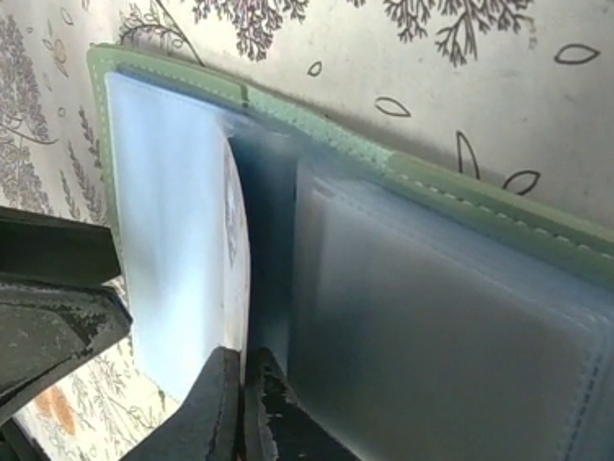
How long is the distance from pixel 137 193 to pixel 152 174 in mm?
12

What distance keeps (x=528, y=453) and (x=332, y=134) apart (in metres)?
0.064

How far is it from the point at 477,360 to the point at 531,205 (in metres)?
0.025

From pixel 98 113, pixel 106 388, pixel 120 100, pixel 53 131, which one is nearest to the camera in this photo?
pixel 120 100

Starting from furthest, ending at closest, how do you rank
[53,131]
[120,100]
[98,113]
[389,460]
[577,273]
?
[53,131] → [98,113] → [120,100] → [389,460] → [577,273]

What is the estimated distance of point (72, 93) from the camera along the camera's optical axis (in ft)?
0.722

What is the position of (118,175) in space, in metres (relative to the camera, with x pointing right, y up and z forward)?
(-0.052, 0.015, 0.193)

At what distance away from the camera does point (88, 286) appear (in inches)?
7.15

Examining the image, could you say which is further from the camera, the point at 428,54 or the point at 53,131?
the point at 53,131

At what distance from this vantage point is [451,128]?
11.1 centimetres

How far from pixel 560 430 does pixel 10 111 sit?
9.56 inches

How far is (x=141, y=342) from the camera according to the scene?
21.2cm

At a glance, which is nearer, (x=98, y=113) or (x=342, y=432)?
(x=342, y=432)

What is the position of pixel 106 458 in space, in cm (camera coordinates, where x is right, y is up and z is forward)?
(-9.0, -10.2, 30.4)

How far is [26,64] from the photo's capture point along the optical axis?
24.6 cm

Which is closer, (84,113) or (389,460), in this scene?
(389,460)

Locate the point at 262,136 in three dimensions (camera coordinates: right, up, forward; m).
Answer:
(-0.009, 0.019, 0.143)

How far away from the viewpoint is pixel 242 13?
0.471 feet

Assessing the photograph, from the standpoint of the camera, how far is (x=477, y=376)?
109 mm

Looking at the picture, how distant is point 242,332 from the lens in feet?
0.490

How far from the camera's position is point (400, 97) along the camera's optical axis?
118 mm

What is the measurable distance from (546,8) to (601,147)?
1.9 centimetres

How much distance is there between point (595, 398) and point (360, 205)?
0.158ft
